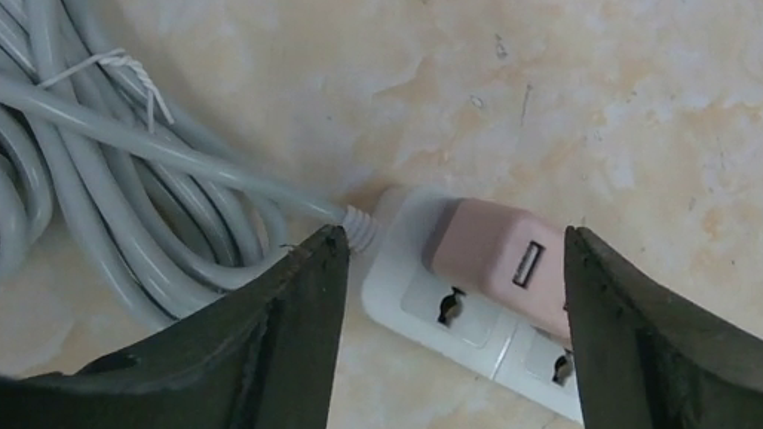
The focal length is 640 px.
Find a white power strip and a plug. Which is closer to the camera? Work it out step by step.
White power strip: at (484, 337), depth: about 21.5 cm
Plug: at (493, 250), depth: about 16.9 cm
Depths: 16.9 < 21.5
Closer to the camera: plug
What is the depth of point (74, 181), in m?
0.172
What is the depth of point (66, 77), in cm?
17.2
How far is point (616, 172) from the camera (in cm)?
27.9
